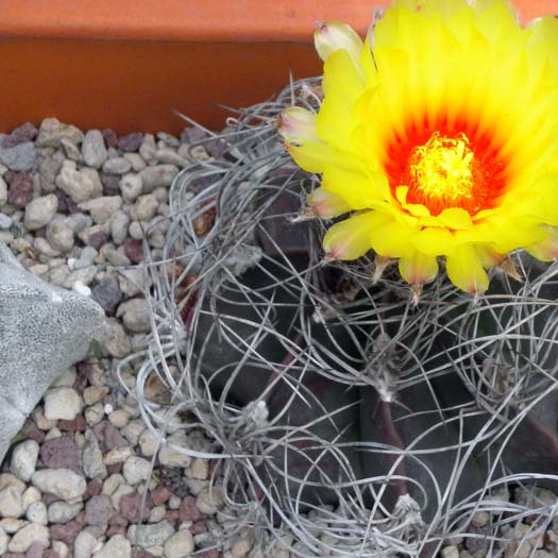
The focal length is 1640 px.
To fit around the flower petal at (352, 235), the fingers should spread 0.008 meters.
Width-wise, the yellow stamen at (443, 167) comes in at 0.015 meters.
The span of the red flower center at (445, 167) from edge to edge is 0.027 meters.
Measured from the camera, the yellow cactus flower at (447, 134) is 0.372 meters away.
